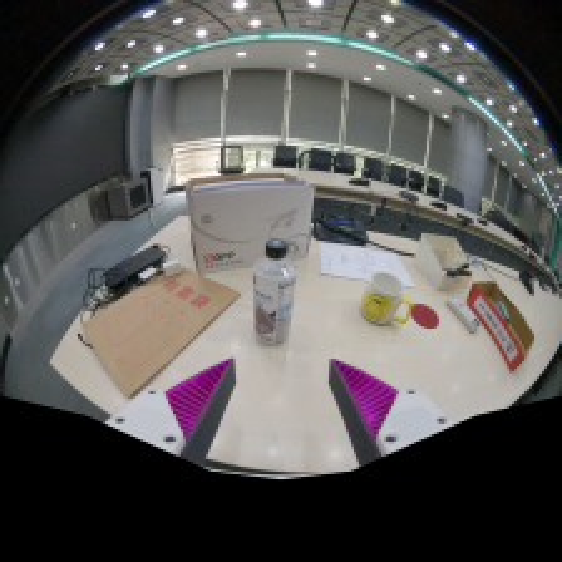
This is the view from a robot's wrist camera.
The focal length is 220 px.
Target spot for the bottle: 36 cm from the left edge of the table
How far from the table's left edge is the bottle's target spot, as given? The bottle's target spot is given as 36 cm from the left edge of the table.
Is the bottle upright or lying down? The bottle is standing upright.
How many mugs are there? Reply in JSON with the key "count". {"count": 1}
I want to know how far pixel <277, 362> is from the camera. roughly 368mm
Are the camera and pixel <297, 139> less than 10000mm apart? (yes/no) yes
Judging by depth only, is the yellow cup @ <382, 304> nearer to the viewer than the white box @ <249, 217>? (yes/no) yes
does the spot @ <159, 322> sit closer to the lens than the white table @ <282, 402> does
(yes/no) no
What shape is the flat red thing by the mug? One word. Round
